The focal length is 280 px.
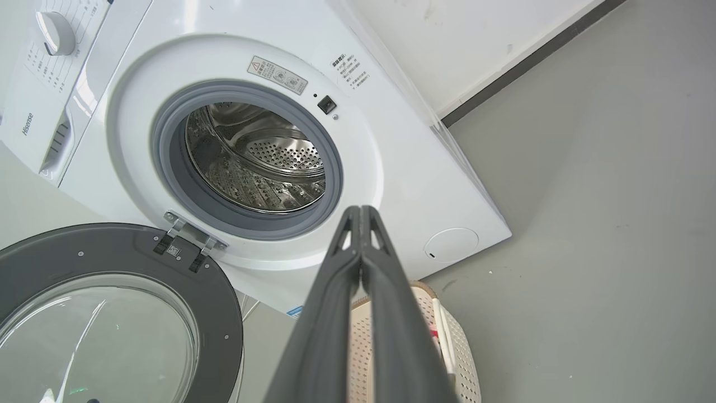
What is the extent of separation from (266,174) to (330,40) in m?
0.624

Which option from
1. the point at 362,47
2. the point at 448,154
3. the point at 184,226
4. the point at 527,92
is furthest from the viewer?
the point at 527,92

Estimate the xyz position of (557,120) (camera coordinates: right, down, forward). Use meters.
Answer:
(0.534, -0.213, 0.715)

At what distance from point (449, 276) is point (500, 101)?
637 mm

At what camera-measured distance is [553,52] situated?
2.867 ft

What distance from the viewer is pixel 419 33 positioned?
854 millimetres

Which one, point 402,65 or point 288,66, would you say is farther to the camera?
point 402,65

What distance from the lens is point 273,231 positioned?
615 millimetres

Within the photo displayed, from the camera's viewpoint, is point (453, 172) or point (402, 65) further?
point (402, 65)

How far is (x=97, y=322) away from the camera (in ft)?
1.481

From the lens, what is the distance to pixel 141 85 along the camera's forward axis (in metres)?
0.406

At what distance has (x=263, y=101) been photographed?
1.381ft

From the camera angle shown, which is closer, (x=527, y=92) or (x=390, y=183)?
(x=390, y=183)

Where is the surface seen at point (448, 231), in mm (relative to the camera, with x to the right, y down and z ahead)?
(193, 64, 574)

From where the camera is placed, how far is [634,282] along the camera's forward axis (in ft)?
1.387

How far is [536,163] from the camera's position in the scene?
2.251ft

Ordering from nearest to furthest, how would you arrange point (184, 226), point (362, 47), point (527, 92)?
point (362, 47), point (184, 226), point (527, 92)

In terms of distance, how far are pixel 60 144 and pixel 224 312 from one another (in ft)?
1.396

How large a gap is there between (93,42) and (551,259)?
83.3 cm

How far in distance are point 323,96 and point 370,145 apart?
109 mm

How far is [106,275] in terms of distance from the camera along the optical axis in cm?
46.7

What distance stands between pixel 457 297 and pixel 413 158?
36.0 cm

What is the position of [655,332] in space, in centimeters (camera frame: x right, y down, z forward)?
(43.2, 19.0, 37.1)
